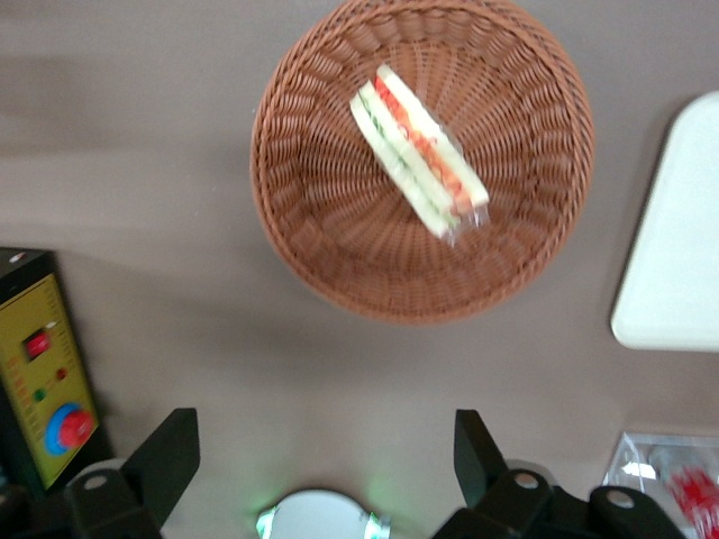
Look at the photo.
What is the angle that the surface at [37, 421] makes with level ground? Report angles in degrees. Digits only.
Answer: 89
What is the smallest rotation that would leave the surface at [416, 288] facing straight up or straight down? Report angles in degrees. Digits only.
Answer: 54
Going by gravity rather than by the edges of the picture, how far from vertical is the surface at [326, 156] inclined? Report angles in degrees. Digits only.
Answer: 85
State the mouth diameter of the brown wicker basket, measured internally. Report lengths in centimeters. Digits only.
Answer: 27
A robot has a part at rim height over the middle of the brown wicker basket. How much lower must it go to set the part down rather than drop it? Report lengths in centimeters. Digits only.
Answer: 5
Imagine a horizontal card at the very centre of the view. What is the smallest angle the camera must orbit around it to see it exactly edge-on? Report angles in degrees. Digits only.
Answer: 64
